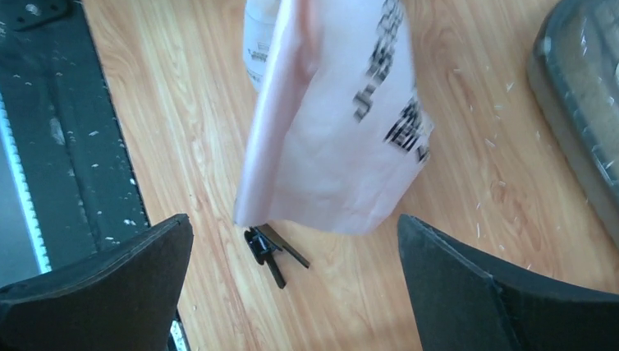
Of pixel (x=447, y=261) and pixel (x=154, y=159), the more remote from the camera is pixel (x=154, y=159).
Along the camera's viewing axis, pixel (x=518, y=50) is 38.2 cm out.
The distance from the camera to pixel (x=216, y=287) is 37.0 cm.
